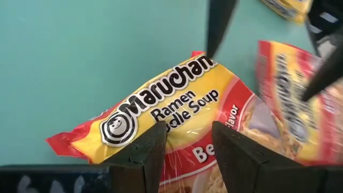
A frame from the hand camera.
gripper centering move for the red-and-yellow beef packet at pixel column 171, row 120	left by 0.011 m, then up by 0.005 m
distance from camera to the red-and-yellow beef packet at pixel column 171, row 120	0.108 m
